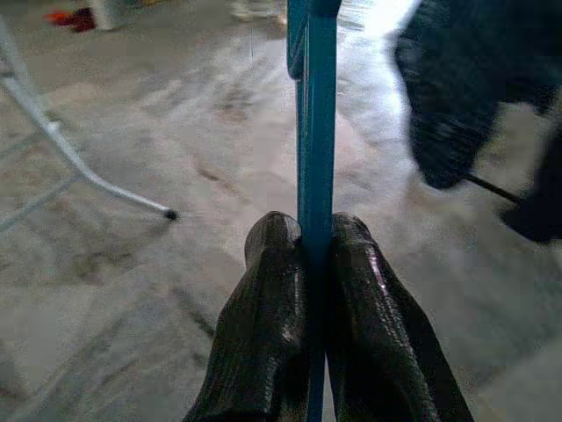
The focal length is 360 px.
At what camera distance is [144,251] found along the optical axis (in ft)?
2.815

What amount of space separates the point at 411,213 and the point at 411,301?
0.914 metres

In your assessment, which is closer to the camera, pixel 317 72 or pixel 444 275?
pixel 317 72

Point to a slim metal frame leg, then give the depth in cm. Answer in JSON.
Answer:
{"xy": [62, 149], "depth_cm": 78.1}

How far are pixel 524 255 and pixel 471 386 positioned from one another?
1.160 feet

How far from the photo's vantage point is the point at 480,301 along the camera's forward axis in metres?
0.804

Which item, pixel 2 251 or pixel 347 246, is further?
pixel 2 251

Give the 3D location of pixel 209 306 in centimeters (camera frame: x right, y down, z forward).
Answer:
(-15.9, 22.0, 78.0)

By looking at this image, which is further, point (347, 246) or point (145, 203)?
point (145, 203)

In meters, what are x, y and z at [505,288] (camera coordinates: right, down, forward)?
(0.517, 0.191, 0.820)

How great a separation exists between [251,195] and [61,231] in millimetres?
487

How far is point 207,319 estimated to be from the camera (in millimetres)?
763

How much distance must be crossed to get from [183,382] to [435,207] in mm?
728

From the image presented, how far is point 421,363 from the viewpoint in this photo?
56mm

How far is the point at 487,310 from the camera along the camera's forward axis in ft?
2.610

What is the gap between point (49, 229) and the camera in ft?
2.944

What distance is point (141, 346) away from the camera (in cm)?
73.1

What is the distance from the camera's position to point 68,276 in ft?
2.716
